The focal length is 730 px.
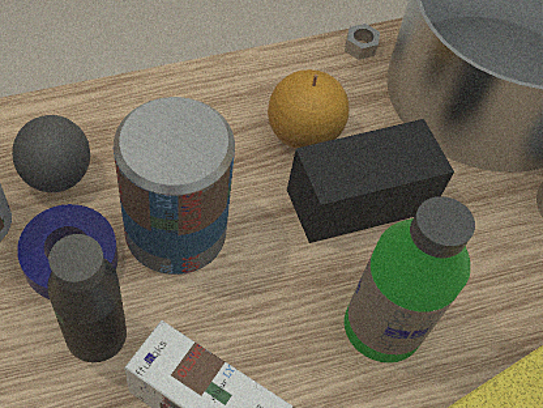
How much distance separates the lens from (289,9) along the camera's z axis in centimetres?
184.1

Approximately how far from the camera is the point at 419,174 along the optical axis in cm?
51.8

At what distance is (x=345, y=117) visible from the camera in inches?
21.92

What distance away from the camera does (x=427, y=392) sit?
1.602ft

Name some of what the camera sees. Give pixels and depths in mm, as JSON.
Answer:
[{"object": "pot", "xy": [525, 33], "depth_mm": 670}, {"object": "bottle", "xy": [86, 298], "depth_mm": 403}, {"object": "block", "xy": [366, 179], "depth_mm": 511}]

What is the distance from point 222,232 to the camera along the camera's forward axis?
50.2 cm
